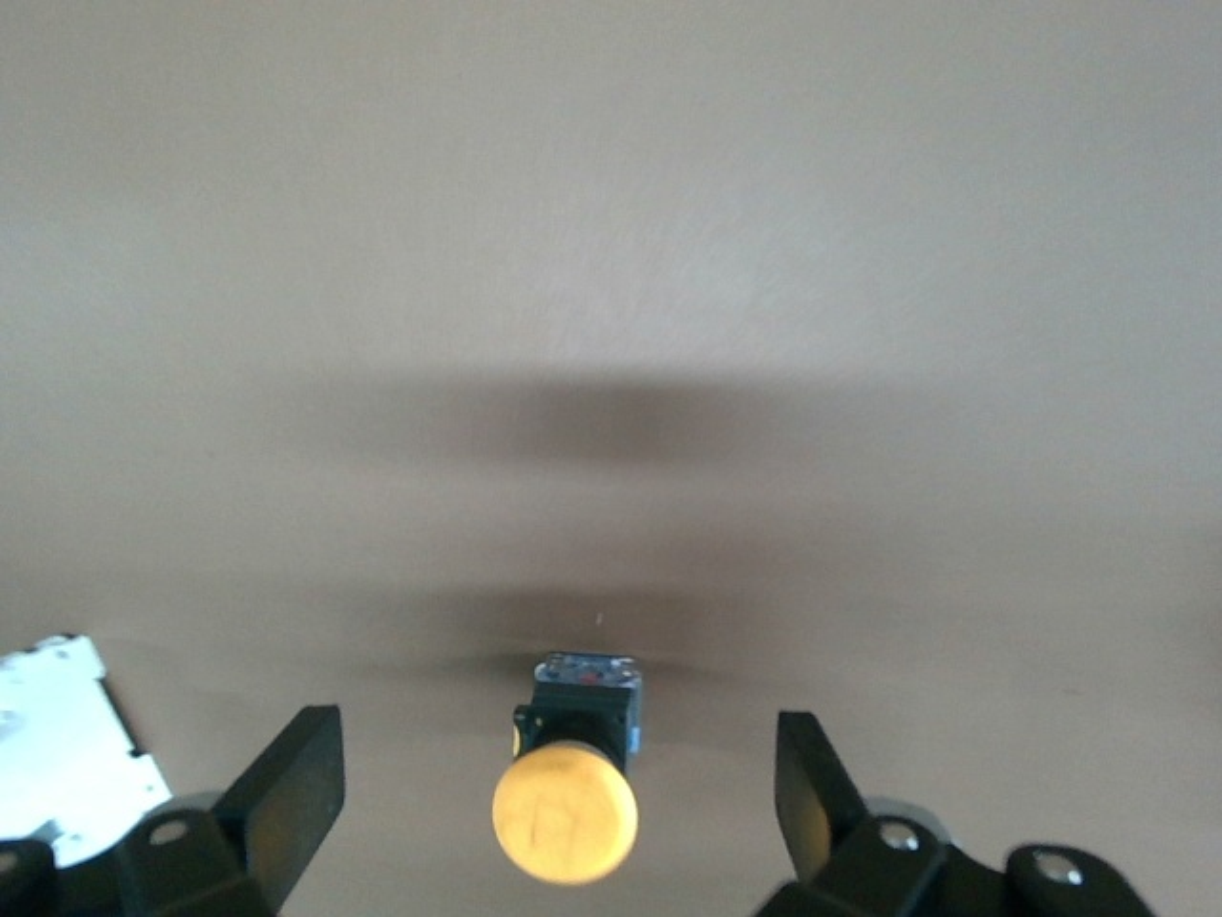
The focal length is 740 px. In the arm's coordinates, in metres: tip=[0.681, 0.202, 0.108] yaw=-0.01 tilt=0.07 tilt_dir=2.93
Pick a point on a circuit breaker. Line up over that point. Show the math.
Circuit breaker: pixel (67, 747)
Going straight down, the gripper lands at: (603, 597)
Offset right in the image ≈ -0.185 m
Offset up in the image ≈ -0.047 m
Image right, in the arm's axes = (cos(yaw), sin(yaw)) = (cos(-0.01), sin(-0.01)) = (1.000, -0.010)
Image up, in the arm's axes = (-sin(yaw), cos(yaw)) = (0.010, 1.000)
Move = offset right × image right + offset up × image up = -0.185 × (1.000, -0.010) + (-0.047) × (0.010, 1.000) = (-0.185, -0.045) m
Target = tip + move = (0.681, 0.202) + (-0.185, -0.045) = (0.496, 0.157) m
Distance to move = √((-0.185)² + (-0.045)²) = 0.190 m
Lined up before the move (within 0.02 m)? 0.190 ≥ 0.02, so no
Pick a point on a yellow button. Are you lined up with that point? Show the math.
Yellow button: pixel (569, 791)
Going straight down, the gripper lands at: (603, 597)
Offset right in the image ≈ -0.003 m
Offset up in the image ≈ -0.028 m
Image right, in the arm's axes = (cos(yaw), sin(yaw)) = (cos(-0.01), sin(-0.01)) = (1.000, -0.010)
Image up, in the arm's axes = (-sin(yaw), cos(yaw)) = (0.010, 1.000)
Move = offset right × image right + offset up × image up = -0.003 × (1.000, -0.010) + (-0.028) × (0.010, 1.000) = (-0.003, -0.028) m
Target = tip + move = (0.681, 0.202) + (-0.003, -0.028) = (0.678, 0.174) m
Distance to move = √((-0.003)² + (-0.028)²) = 0.028 m
Lined up (within 0.02 m)? 0.028 ≥ 0.02, so no
